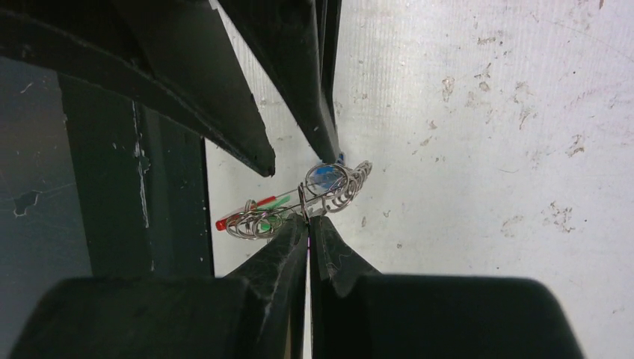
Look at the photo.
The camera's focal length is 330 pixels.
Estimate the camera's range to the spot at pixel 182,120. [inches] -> Around 4.3 inches.
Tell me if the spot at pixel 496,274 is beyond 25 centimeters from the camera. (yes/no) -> Yes.
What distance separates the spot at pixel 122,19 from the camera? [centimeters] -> About 7.8 centimeters.
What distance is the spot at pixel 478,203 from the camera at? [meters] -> About 0.316 meters from the camera.
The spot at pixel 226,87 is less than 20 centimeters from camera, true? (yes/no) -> Yes.
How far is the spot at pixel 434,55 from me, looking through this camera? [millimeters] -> The depth is 285 millimeters.
